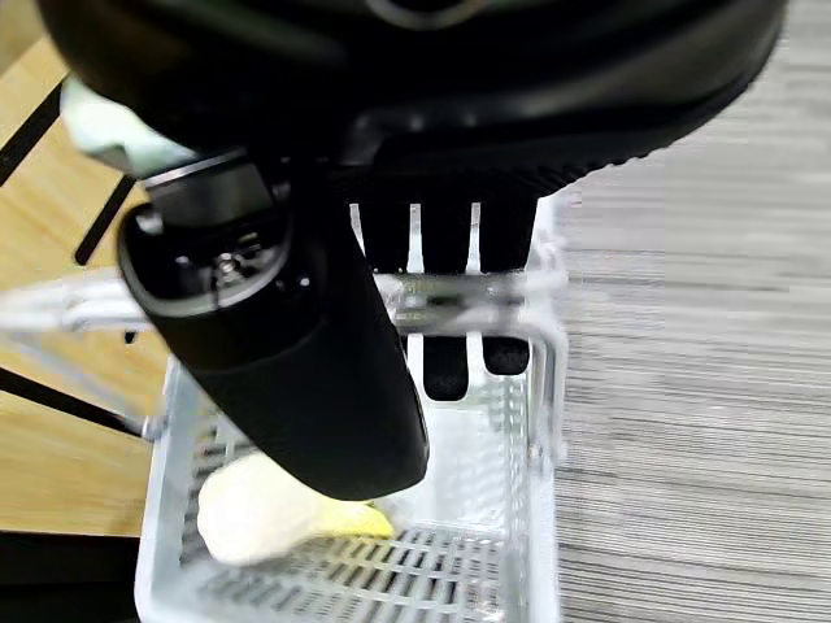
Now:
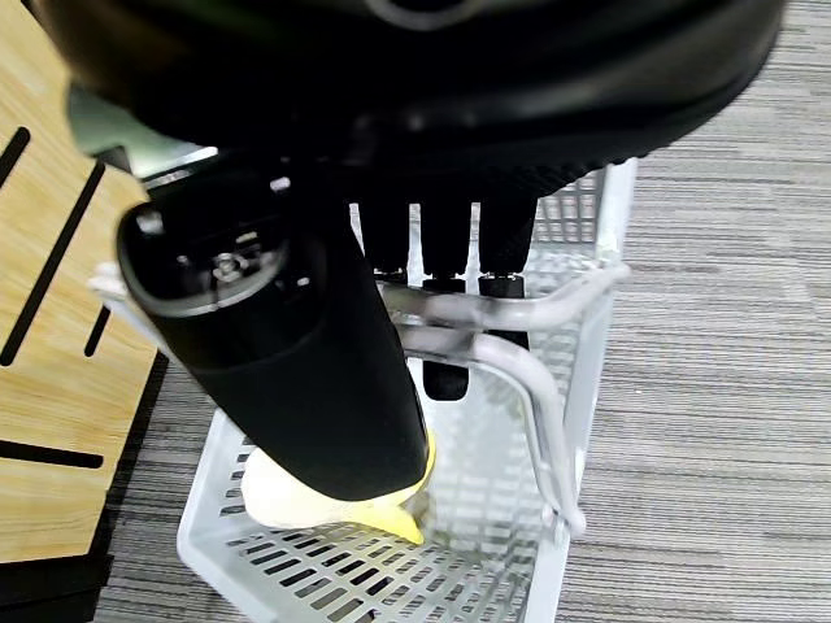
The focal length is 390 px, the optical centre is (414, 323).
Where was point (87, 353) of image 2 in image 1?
hidden
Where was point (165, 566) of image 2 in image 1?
hidden
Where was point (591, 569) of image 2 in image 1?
[686, 592]
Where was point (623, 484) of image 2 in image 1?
[717, 505]
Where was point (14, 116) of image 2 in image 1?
hidden
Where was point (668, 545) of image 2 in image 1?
[767, 571]
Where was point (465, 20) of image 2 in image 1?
on the gripper
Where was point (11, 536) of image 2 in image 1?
[119, 514]
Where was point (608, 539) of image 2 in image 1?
[703, 562]
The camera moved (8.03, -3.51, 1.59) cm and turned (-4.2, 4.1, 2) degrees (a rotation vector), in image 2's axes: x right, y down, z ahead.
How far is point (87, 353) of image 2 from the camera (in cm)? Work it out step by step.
Match in image 1: hidden, so can't triangulate
Estimated depth ≈ 50.0 cm
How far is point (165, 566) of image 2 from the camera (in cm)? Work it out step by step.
Match in image 1: hidden, so can't triangulate
Estimated depth ≈ 54.9 cm
